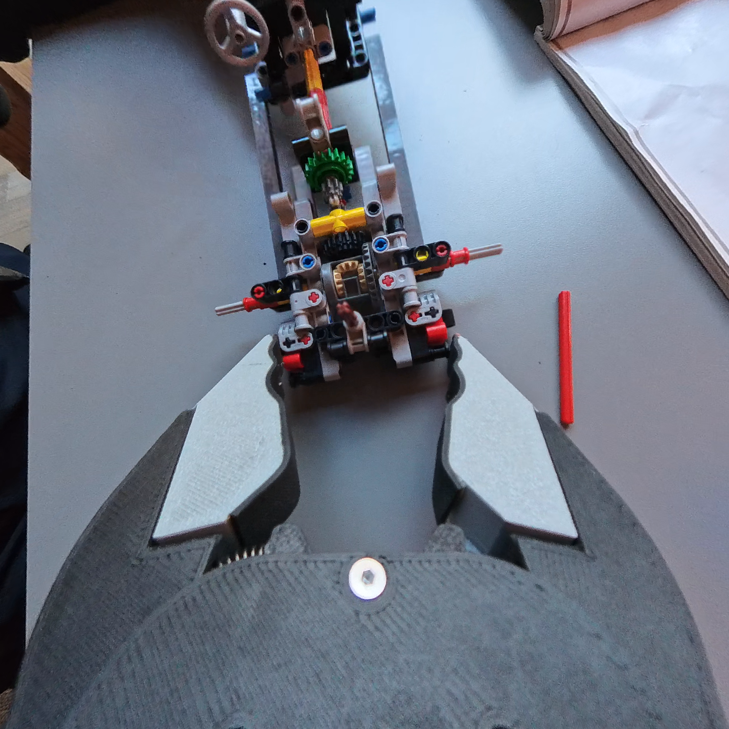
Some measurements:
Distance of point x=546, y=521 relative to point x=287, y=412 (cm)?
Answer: 11.9 centimetres
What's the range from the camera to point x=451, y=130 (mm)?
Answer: 188 millimetres
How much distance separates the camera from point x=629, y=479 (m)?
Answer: 0.127 metres
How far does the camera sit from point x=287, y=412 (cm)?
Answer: 15.5 centimetres
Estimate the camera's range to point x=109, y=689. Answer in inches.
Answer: 1.5 inches
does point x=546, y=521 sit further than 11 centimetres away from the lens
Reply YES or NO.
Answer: NO
